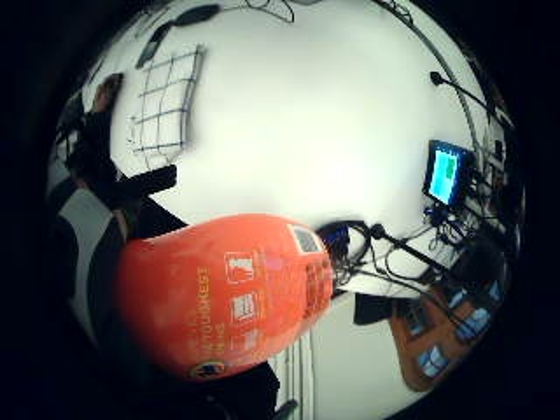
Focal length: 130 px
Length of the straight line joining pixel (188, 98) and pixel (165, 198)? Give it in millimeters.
214 millimeters
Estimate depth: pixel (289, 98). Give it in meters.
0.167 meters
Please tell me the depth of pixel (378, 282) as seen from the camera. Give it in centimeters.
37.6 centimeters
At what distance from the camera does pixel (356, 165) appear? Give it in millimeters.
210 millimeters
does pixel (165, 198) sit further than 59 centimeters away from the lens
No
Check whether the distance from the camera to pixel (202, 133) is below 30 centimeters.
Yes
